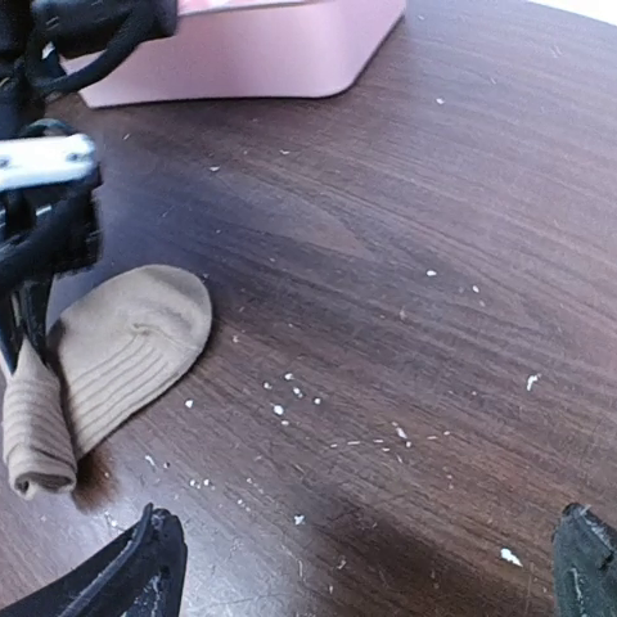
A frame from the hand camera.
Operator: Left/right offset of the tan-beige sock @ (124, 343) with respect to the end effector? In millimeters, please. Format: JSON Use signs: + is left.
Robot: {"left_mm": 118}
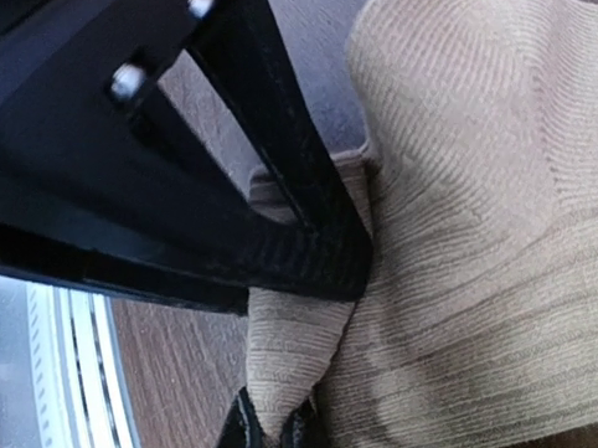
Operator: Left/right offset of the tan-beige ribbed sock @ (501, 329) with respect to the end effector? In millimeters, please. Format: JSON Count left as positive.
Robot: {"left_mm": -42}
